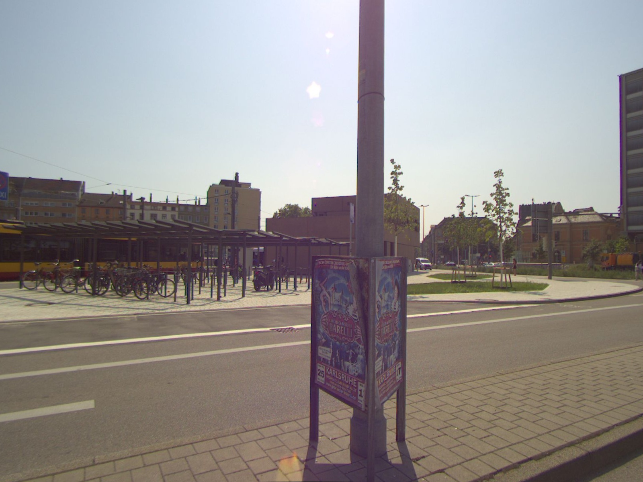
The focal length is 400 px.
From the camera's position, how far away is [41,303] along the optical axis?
38.2 feet

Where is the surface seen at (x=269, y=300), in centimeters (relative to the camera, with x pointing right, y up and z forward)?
(-163, -180, 1241)

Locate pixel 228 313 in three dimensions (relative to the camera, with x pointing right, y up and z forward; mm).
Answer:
(-2303, -1735, 9731)

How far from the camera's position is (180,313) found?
9923 millimetres

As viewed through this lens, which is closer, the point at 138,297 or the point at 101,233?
the point at 138,297

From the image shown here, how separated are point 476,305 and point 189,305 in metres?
8.52

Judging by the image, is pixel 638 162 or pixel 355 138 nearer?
pixel 355 138

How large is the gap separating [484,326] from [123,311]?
844 cm

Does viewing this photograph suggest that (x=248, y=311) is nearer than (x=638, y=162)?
Yes

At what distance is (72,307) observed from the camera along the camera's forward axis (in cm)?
1070

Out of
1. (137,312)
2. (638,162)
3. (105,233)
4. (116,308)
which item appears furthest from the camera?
(638,162)

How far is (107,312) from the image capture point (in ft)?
31.2

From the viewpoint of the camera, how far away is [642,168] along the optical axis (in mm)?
78243

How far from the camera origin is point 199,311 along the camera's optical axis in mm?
10028

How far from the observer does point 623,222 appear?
265 ft

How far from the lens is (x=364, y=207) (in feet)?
8.64

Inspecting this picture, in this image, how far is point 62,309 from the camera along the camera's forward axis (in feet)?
33.6

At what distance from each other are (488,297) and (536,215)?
24356 mm

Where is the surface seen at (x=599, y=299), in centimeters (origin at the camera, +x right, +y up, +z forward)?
(967, -194, 1403)

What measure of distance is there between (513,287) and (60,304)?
18391 millimetres

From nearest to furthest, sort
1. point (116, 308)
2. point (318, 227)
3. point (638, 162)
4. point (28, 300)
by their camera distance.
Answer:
1. point (116, 308)
2. point (28, 300)
3. point (318, 227)
4. point (638, 162)

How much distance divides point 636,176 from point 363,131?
324 feet

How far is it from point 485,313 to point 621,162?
91638 mm
